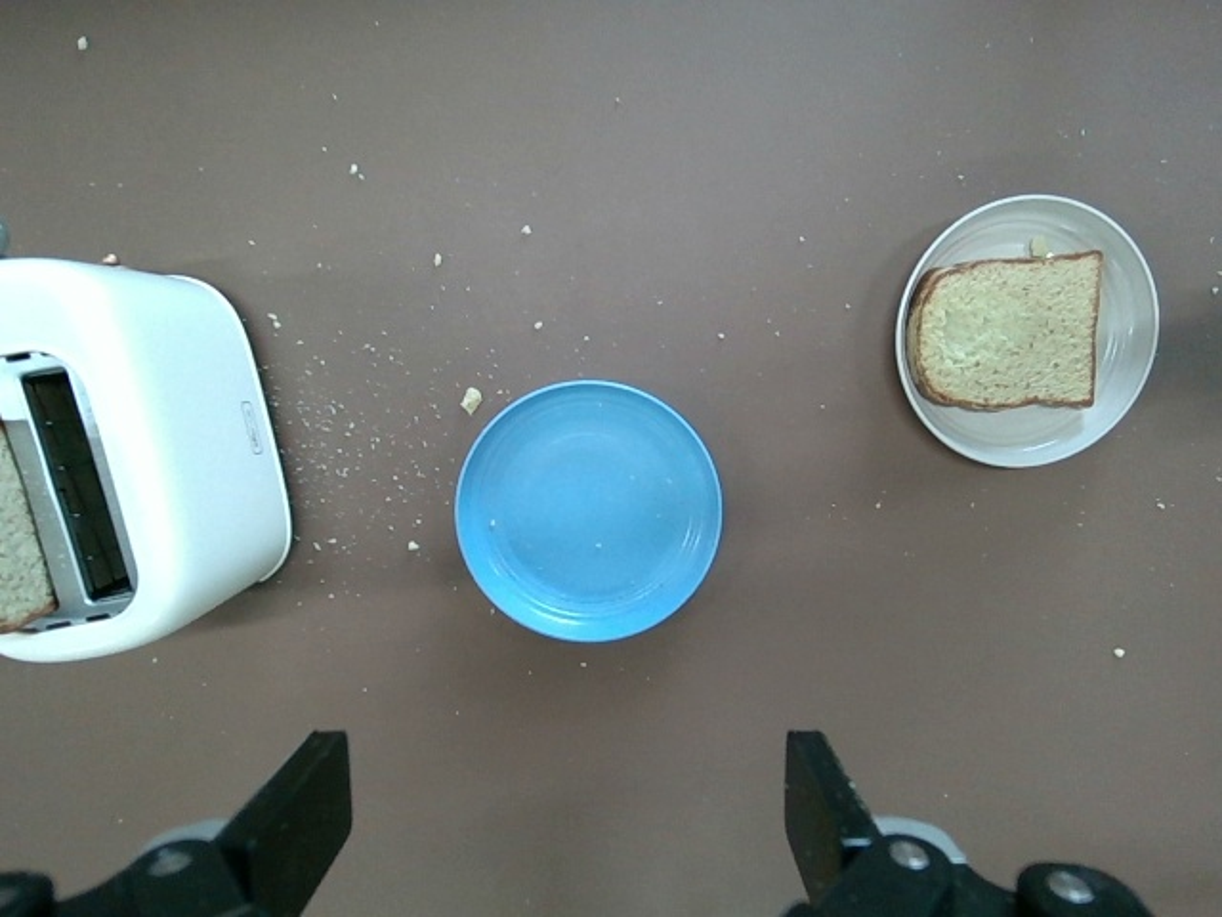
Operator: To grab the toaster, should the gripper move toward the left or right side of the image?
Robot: left
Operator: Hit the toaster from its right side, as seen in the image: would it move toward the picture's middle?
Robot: no
